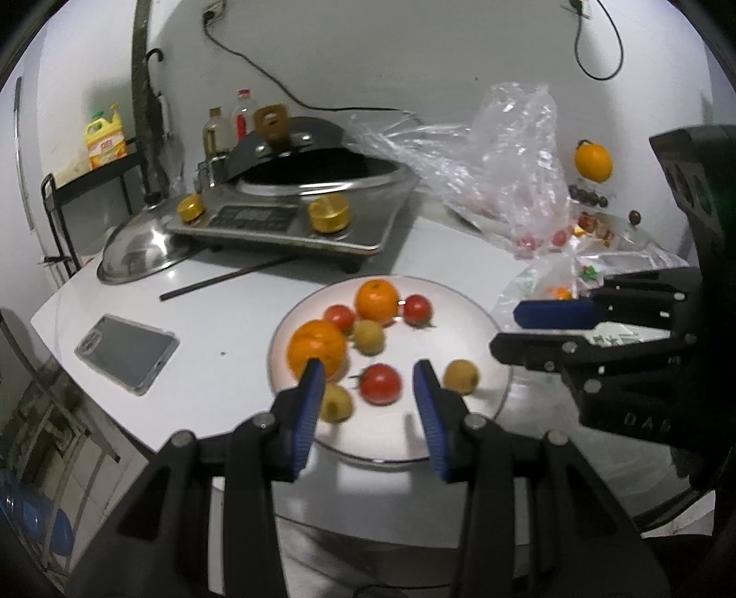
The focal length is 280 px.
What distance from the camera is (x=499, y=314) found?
0.838 feet

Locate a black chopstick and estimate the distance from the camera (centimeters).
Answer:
[225, 278], 32.5 centimeters

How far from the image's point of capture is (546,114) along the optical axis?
29.9cm

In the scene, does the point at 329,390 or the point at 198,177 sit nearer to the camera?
the point at 329,390

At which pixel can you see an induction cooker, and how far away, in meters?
(286, 221), 0.289 meters

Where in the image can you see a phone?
(126, 352)

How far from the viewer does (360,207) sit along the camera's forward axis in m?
0.295

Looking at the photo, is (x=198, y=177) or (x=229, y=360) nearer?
(x=229, y=360)

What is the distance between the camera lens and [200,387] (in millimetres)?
197

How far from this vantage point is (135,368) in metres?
0.194

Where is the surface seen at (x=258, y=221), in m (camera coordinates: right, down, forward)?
(-0.123, -0.085, 0.296)

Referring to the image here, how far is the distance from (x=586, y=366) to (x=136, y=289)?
488mm

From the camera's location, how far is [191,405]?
7.15 inches

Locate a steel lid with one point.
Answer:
(138, 253)

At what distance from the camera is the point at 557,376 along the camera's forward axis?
199 mm

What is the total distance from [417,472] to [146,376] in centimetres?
23.6

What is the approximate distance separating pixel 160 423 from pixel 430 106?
738mm

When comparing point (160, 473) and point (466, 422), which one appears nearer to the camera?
point (160, 473)

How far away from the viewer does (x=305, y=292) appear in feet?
0.998

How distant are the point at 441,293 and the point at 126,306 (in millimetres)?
399

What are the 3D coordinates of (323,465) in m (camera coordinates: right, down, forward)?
(-0.028, 0.106, 0.155)

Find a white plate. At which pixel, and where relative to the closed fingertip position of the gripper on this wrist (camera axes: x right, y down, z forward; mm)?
[460,330], offset (82, -6, 104)
